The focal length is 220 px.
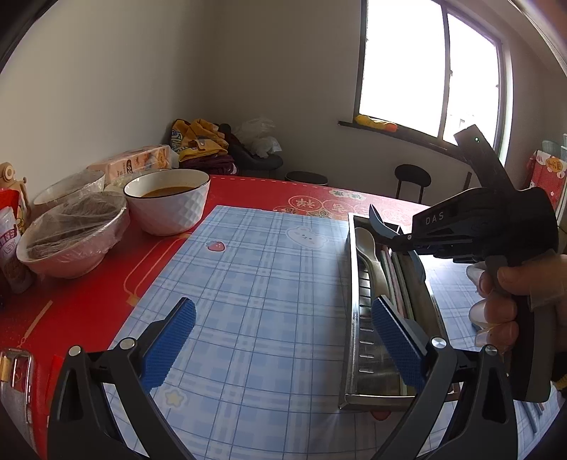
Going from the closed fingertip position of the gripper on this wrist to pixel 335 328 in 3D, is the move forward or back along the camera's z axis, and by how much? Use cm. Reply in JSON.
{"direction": "forward", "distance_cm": 6.4}

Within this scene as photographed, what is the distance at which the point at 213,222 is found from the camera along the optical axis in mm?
356

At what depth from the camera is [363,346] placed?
174 millimetres

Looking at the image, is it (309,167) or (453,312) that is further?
(309,167)

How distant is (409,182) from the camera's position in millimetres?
1133

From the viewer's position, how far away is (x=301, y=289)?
0.239 metres

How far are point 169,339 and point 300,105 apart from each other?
4.181 feet

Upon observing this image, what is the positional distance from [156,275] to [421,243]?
290mm

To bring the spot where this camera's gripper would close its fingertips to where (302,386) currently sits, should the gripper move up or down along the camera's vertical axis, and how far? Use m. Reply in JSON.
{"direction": "down", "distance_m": 0.084}

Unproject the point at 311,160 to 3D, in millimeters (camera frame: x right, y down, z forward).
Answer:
(175, -437, 1218)

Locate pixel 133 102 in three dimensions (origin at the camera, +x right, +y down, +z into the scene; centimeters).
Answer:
(-50.1, -45.1, 50.3)

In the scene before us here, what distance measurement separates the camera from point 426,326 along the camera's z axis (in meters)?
0.168

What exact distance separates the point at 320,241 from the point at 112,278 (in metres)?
0.301

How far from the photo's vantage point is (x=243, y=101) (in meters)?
1.078

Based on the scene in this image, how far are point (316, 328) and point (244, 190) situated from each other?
0.379 m

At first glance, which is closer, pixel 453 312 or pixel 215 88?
pixel 453 312

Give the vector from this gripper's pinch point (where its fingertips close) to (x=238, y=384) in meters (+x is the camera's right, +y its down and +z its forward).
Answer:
(-0.033, 0.080, 0.007)

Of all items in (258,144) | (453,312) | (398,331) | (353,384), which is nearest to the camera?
(398,331)

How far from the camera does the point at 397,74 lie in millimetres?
993

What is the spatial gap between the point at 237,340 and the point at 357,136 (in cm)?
125.7

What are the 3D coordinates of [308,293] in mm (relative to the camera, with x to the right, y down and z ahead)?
(30, 64, 234)

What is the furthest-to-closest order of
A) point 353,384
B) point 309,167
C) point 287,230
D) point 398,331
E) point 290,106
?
point 309,167, point 290,106, point 287,230, point 353,384, point 398,331

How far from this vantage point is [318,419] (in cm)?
11.5

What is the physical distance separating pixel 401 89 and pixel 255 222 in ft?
4.719

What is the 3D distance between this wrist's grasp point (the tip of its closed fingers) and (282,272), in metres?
0.131

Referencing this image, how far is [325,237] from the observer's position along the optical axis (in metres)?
0.342

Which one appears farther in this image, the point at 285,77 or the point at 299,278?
the point at 285,77
